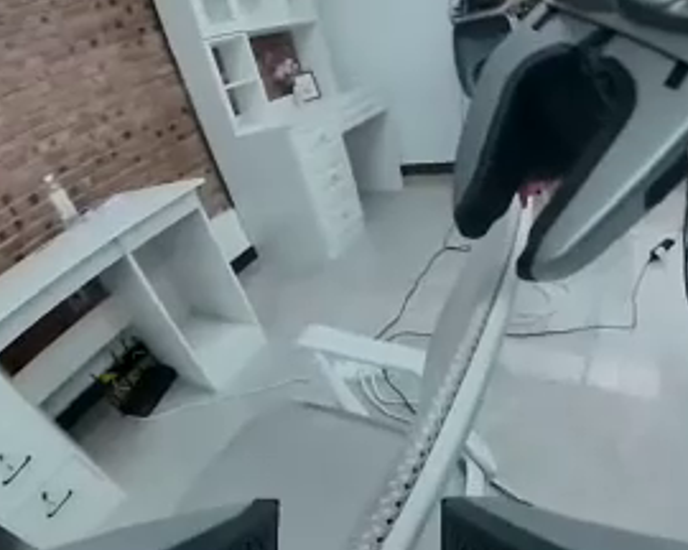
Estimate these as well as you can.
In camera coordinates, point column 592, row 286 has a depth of 53 in.
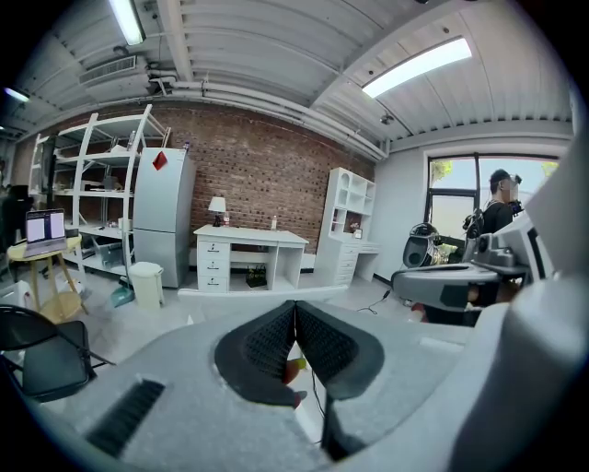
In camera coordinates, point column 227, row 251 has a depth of 53 in.
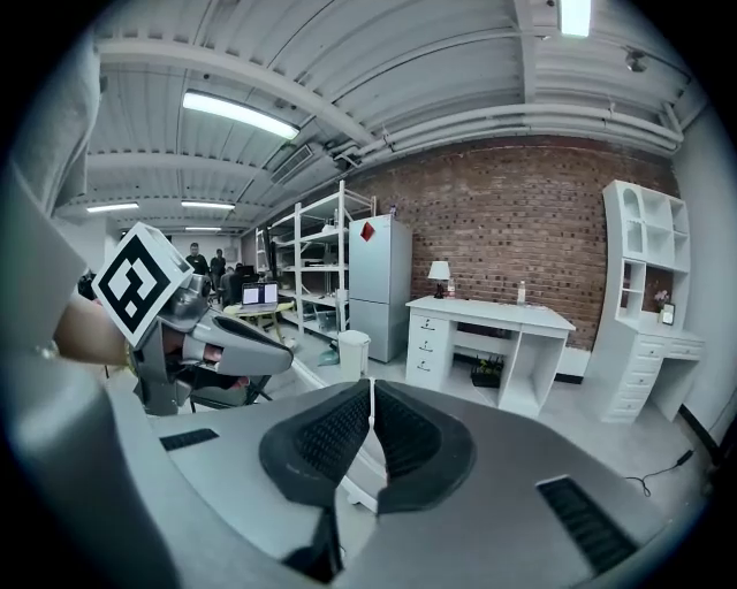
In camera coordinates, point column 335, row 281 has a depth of 111 in.
